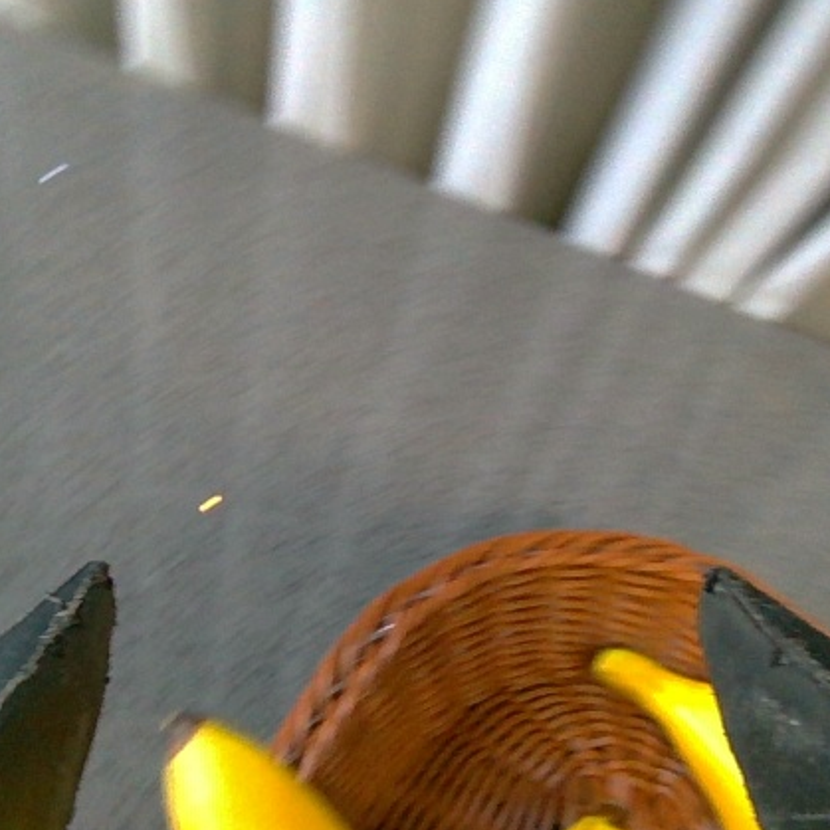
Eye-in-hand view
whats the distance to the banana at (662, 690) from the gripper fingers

roughly 219 millimetres

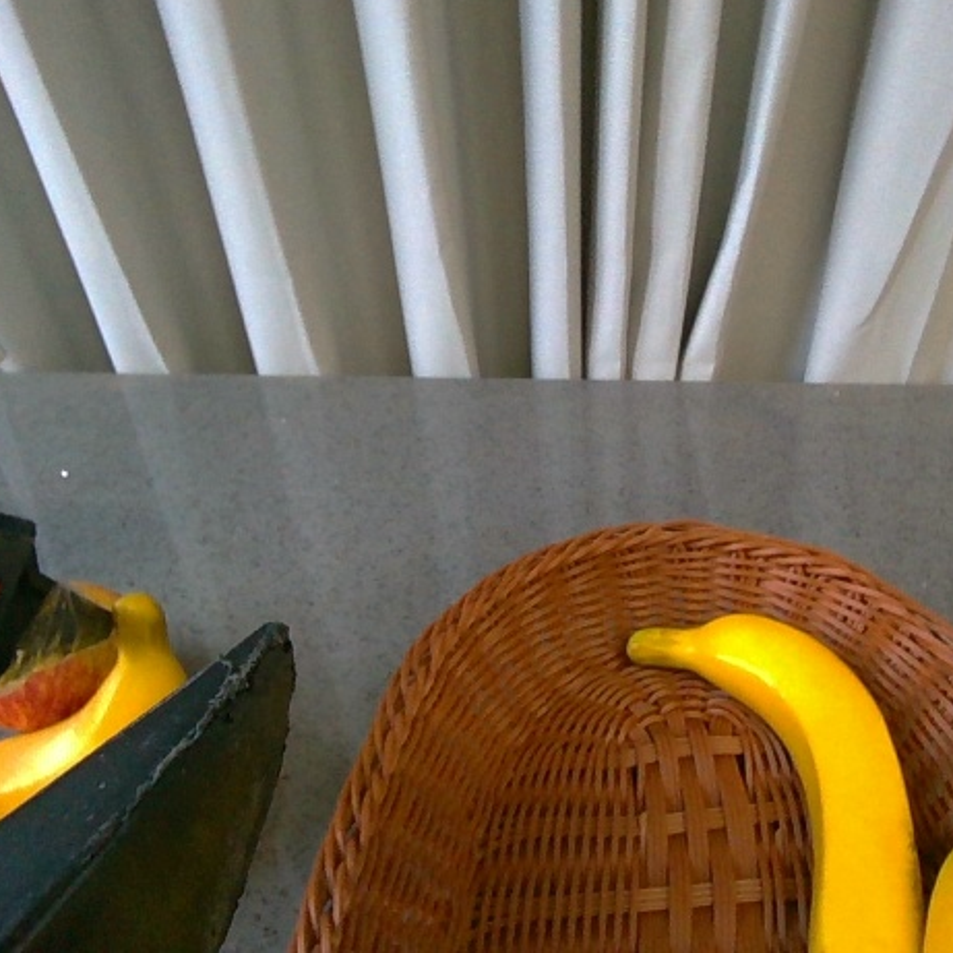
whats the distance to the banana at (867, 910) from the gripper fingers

roughly 208 millimetres

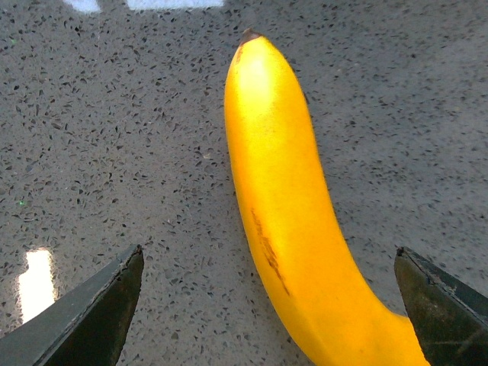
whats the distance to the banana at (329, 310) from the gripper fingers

roughly 37 millimetres

